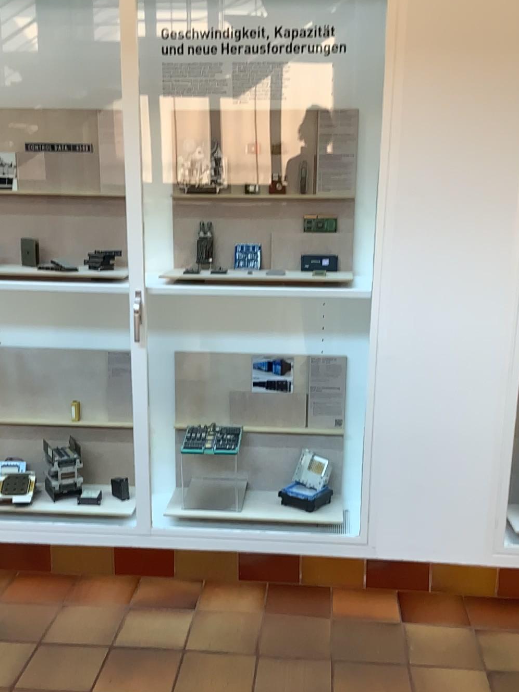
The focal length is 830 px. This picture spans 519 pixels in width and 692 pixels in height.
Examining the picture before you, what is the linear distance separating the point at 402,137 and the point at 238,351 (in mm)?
1090

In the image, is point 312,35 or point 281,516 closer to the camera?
point 312,35

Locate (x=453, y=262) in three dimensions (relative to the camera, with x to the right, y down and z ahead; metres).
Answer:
(0.67, -0.29, 2.88)

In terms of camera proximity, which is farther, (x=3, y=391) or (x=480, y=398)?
(x=3, y=391)

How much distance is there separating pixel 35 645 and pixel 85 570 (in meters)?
0.50

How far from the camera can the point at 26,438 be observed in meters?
3.54

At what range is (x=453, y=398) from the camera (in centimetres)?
299

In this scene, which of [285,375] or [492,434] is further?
[285,375]

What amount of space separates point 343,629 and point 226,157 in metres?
1.80

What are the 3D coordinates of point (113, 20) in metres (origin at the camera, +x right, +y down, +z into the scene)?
(-0.53, -1.18, 3.05)

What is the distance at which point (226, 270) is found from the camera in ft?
10.5

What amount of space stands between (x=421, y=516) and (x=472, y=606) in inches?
14.6

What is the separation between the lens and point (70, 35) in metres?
3.17

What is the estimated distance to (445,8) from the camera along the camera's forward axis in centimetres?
270

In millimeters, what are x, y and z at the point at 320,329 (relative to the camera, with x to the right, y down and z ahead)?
(246, -69, 3383)

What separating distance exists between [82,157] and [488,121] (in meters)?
1.52

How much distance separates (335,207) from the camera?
3202mm

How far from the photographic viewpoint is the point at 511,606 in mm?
3048

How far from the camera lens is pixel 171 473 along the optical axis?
136 inches

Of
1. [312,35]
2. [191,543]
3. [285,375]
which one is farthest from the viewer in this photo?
[285,375]

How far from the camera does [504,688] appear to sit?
258 cm

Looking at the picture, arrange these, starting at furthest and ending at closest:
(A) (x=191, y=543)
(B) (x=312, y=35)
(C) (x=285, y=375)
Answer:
(C) (x=285, y=375), (A) (x=191, y=543), (B) (x=312, y=35)

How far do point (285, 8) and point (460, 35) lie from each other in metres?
0.57
